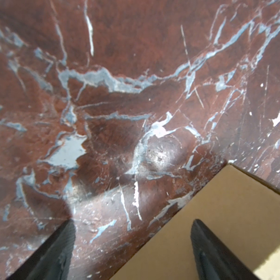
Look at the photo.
**Question:** Tell me how to nudge the arm so it's aiming right at the box at (236, 206). Measure in metres. Reply in plain English.
**Answer:** For the TCP to aim directly at the box at (236, 206), the required in-plane correction is 0.068 m right and 0.007 m up.

**Question:** Estimate how much forward motion is left before the fingertips come level with the box at (236, 206). Measure in metres. Reply in plain English.
**Answer:** Counting only the direction the gripper points, the box at (236, 206) is ahead of the jaw tips by 0.010 m.

